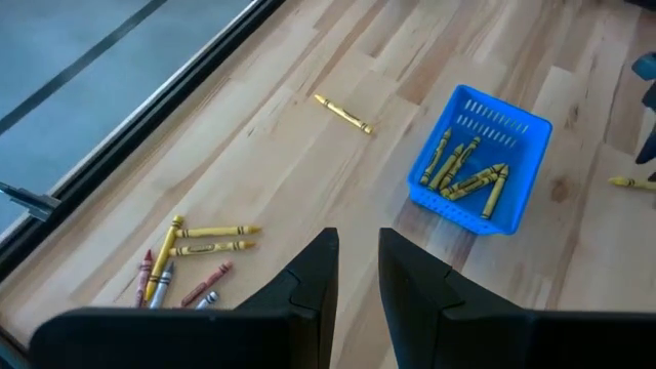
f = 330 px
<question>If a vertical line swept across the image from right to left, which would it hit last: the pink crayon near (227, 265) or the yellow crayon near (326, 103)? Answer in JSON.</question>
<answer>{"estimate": "the pink crayon"}</answer>
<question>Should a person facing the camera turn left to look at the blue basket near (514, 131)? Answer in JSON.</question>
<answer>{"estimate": "yes"}</answer>
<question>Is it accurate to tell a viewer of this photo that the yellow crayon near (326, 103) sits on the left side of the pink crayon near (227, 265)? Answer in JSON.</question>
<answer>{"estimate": "no"}</answer>
